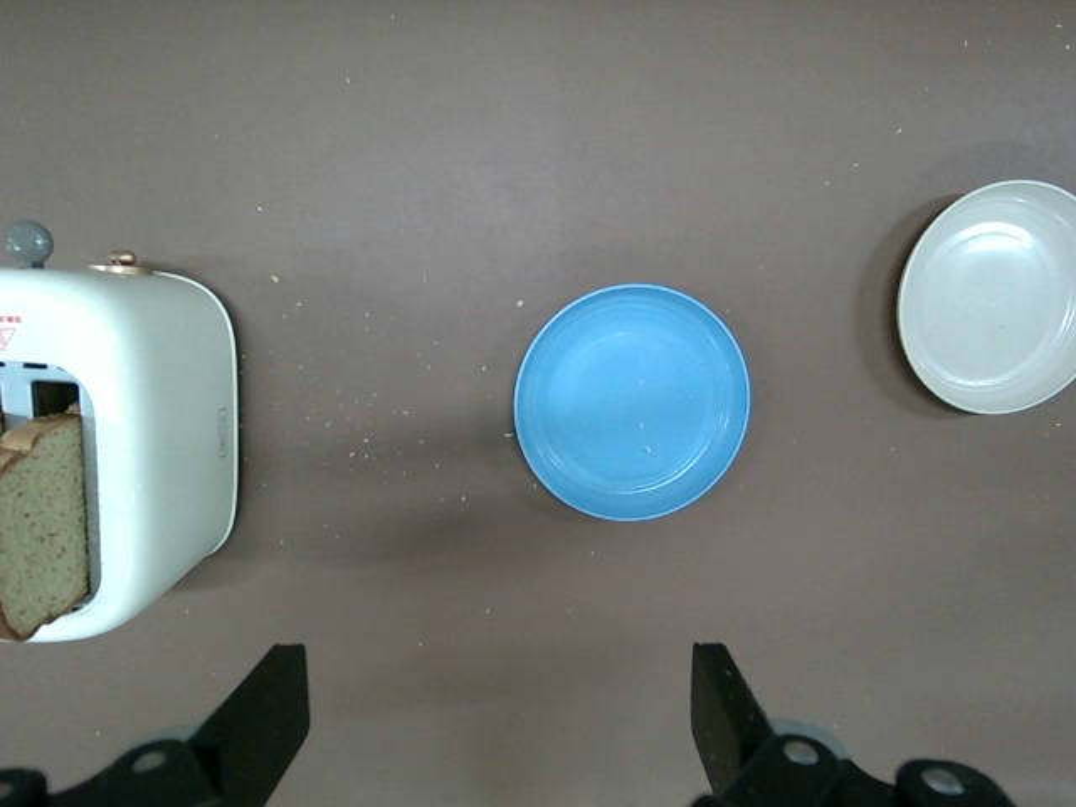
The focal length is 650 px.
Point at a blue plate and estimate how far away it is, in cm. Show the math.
Location: (632, 387)
Opposite edges: (632, 284), (632, 520)
Span in pixels = 520 - 284 = 236 px
True span ≈ 19.9 cm
Distance from the camera = focal length × true span / span in pixels = 650 × 19.9 / 236 = 54.8 cm
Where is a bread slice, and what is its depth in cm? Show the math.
Location: (42, 483)
Opposite edges: (44, 417), (44, 622)
Span in pixels = 622 - 417 = 205 px
True span ≈ 11.1 cm
Distance from the camera = focal length × true span / span in pixels = 650 × 11.1 / 205 = 35.2 cm
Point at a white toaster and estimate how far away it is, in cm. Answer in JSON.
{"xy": [125, 340], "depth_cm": 37.0}
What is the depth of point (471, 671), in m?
0.591
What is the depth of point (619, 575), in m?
0.588
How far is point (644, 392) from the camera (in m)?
0.556
